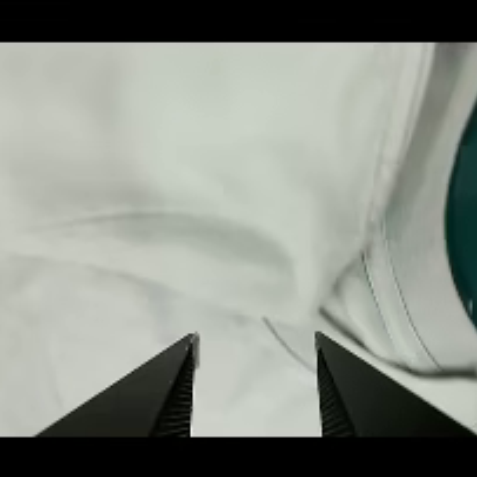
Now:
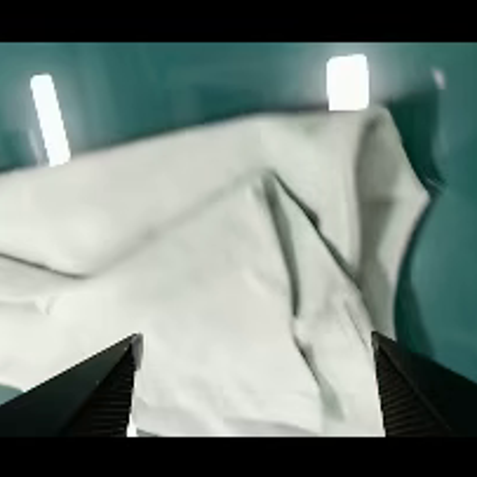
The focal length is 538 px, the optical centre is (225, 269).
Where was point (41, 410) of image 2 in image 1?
on the gripper
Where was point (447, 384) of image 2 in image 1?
on the gripper
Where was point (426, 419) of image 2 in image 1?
on the gripper
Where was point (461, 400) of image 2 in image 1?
on the gripper
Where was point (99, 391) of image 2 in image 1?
on the gripper
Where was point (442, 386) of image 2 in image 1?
on the gripper
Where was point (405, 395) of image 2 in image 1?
on the gripper
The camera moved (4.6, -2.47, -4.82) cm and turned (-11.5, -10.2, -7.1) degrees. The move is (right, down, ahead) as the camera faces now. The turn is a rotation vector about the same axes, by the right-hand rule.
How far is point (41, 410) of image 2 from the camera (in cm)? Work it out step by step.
Match in image 1: it moves with the camera, so can't triangulate
Estimated depth ≈ 11.3 cm
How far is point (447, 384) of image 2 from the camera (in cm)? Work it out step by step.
Match in image 1: it moves with the camera, so can't triangulate
Estimated depth ≈ 13.2 cm
